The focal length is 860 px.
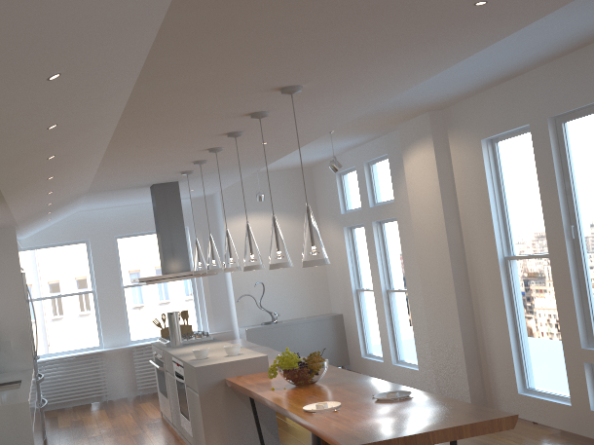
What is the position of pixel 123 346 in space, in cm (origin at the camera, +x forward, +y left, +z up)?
(1135, 232, -165)

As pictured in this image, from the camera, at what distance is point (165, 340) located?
353 inches

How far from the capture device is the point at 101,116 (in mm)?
4502

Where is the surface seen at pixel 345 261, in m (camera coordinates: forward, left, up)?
(10.91, -0.60, -0.49)

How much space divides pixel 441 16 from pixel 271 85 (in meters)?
1.19

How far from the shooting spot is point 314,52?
399 cm

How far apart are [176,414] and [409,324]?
277 cm

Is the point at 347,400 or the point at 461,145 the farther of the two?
the point at 461,145

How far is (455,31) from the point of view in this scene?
403cm

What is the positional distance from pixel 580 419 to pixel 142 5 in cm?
501

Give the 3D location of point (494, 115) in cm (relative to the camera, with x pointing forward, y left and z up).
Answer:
(711, -158, 86)

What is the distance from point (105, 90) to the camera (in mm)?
3840

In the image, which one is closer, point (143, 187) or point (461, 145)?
point (461, 145)

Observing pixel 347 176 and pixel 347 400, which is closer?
pixel 347 400

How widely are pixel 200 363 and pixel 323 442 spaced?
116 centimetres

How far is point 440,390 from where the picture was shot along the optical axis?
842cm

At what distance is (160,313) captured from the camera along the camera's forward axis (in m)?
11.6

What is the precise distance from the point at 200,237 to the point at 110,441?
3817 mm

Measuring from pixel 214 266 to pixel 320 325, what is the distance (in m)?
3.94

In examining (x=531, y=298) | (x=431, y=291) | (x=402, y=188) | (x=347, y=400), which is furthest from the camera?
(x=402, y=188)

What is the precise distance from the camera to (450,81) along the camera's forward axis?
646 centimetres

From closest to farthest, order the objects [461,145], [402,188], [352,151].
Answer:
[461,145]
[402,188]
[352,151]

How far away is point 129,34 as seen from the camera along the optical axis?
305 cm
